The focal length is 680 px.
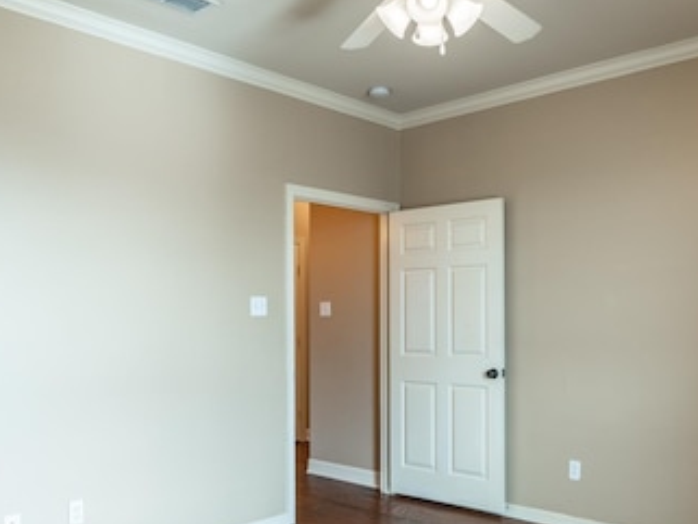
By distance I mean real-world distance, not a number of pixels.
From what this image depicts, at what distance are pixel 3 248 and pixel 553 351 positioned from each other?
309 cm

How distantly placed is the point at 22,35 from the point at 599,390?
140 inches

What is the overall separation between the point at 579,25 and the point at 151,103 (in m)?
2.27

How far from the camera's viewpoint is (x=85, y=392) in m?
3.38

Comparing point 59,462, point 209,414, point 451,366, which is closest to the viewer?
point 59,462

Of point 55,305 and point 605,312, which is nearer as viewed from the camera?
point 55,305

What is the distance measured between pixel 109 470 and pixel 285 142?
221cm

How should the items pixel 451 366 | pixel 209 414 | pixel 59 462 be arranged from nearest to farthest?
pixel 59 462, pixel 209 414, pixel 451 366

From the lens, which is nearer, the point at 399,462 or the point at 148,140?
the point at 148,140

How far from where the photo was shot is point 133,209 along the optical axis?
3.65 metres

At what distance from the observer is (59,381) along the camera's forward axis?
3.30 meters

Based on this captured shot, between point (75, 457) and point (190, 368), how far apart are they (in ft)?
2.48

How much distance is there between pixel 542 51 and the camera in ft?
12.6

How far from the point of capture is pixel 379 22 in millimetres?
2756

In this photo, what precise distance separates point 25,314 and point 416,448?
2.75 m

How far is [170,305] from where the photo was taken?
3.76 m

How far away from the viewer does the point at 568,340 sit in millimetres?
4127

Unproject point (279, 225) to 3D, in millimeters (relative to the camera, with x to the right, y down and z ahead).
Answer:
(-429, -217, 4328)

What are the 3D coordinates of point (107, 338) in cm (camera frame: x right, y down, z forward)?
(-121, 40, 348)

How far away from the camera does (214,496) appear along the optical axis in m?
3.85

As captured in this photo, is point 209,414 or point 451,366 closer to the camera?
point 209,414

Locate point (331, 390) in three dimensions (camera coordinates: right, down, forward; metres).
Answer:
(-0.14, 1.06, 5.50)

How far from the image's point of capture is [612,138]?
13.2 feet
